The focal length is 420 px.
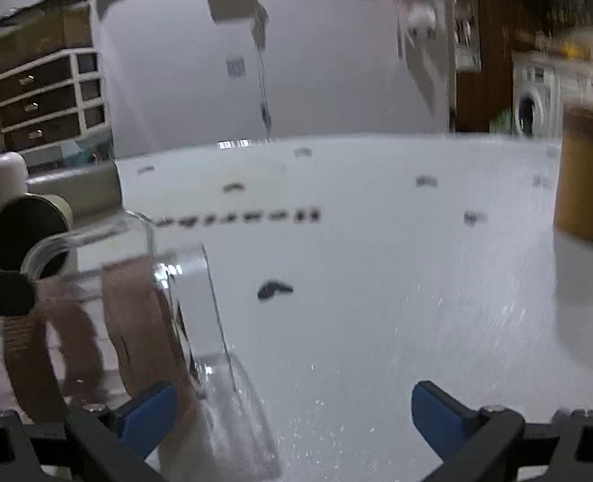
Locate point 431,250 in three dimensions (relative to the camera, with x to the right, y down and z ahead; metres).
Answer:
(0.110, 0.006, 0.331)

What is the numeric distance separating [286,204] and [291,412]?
0.281 meters

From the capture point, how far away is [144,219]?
44.9 cm

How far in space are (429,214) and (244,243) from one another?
178 millimetres

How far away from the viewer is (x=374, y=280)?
0.298 metres

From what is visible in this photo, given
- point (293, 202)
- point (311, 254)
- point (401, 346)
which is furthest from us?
point (293, 202)

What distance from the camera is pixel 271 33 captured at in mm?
1188

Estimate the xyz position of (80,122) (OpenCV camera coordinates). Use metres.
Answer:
(-0.660, -0.379, 1.140)

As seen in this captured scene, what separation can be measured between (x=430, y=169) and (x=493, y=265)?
254mm

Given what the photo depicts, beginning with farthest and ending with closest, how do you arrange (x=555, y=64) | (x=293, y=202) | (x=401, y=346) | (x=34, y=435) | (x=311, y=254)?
1. (x=555, y=64)
2. (x=293, y=202)
3. (x=311, y=254)
4. (x=401, y=346)
5. (x=34, y=435)

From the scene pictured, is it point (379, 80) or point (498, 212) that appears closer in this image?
point (498, 212)

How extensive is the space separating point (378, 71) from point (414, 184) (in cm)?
87.0

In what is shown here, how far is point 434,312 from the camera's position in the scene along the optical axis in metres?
0.256

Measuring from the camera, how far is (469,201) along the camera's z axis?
41.9cm

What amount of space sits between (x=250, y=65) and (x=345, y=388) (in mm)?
1220

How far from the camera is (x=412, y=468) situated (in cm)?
15.6

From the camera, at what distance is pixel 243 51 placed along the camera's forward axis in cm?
121.8

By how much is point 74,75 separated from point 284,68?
64.7 cm

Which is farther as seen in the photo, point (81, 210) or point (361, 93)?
point (361, 93)

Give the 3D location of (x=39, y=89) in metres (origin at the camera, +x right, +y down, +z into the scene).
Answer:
(-0.791, -0.489, 1.073)

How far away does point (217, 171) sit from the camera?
1.936 ft

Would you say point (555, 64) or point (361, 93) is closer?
point (361, 93)

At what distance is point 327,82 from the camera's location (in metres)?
1.241
